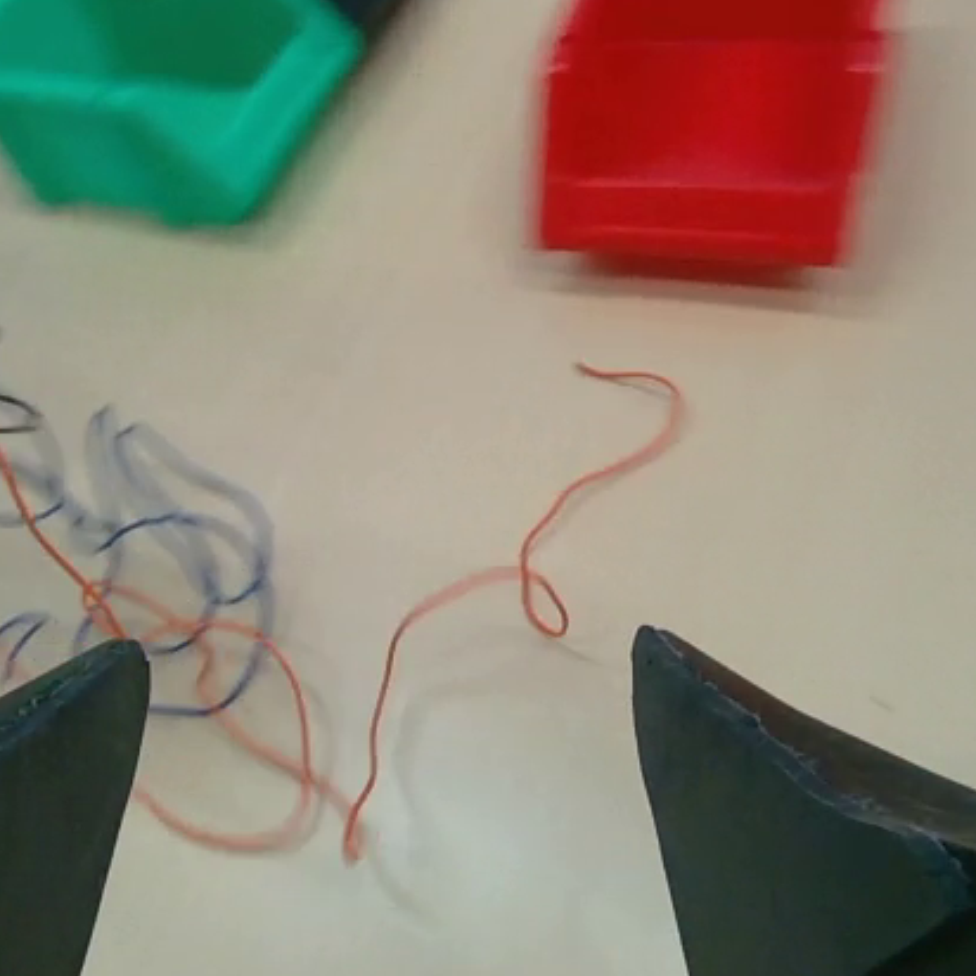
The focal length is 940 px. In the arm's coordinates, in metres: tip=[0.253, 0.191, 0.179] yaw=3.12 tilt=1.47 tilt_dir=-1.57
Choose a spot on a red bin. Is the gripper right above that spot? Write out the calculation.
Red bin: at (711, 84)
Where the gripper would land: (518, 893)
Gap right in the picture ≈ 0.118 m
Gap up in the picture ≈ 0.355 m
Picture right, in the arm's axes = (cos(yaw), sin(yaw)) = (cos(3.12), sin(3.12)) = (-1.000, 0.022)
Picture up, in the arm's axes = (-sin(yaw), cos(yaw)) = (-0.022, -1.000)
Move = gap right × picture right + gap up × picture up = 0.118 × (-1.000, 0.022) + 0.355 × (-0.022, -1.000) = (-0.126, -0.352) m
Goal = tip + move = (0.253, 0.191) + (-0.126, -0.352) = (0.127, -0.161) m
Length of the move = √((-0.126)² + (-0.352)²) = 0.374 m
Lined up (within 0.02 m)? 0.374 ≥ 0.02, so no
